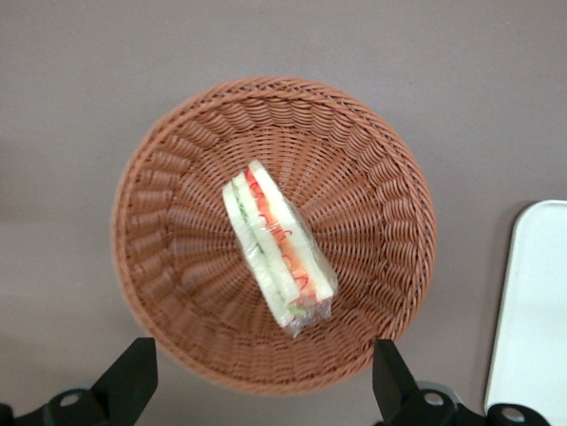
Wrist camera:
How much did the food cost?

The photo doesn't show a price, so I can't tell.

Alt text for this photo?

Wrapped sandwich in a round wicker basket

move needed by the fingertips to reach the wrapped sandwich at (278, 244), gripper frame
(Unit: cm) Use a full sentence.

Reaching the wrapped sandwich at (278, 244) means the fingers travel 0.0cm to the right, 1.7cm up and 12.8cm forward.

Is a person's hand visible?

No, no hand is visible.

